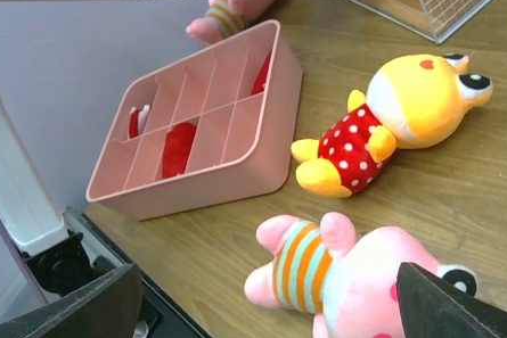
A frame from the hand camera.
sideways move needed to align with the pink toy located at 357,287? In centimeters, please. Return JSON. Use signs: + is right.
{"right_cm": 6.2}
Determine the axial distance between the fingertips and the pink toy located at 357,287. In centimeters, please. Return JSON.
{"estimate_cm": 9.7}
